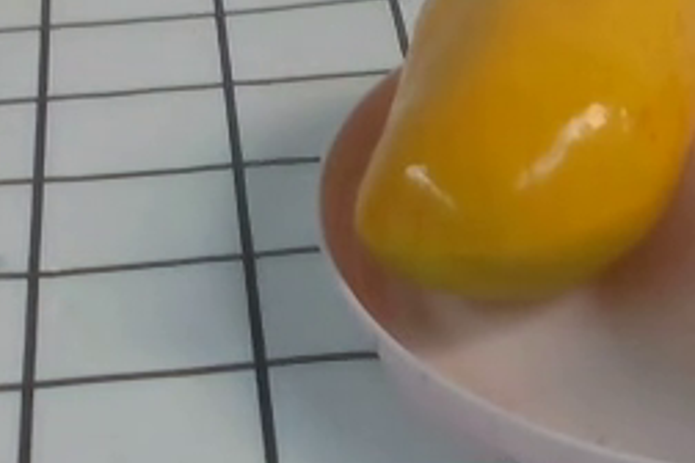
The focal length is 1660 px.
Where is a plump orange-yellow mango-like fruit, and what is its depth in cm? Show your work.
Position in the image: (558, 70)
Opposite edges: (407, 57), (689, 152)
Span in the image = sqrt((689 - 407)^2 + (152 - 57)^2) = 298 px
Physical span ≈ 6.1 cm
Distance = focal length * physical span / span in the image = 1660 * 6.1 / 298 = 34.0 cm
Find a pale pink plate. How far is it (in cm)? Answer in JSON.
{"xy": [674, 387], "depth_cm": 33.1}
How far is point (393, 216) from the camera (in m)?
0.320
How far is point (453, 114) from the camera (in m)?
0.319
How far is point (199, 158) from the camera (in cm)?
40.6
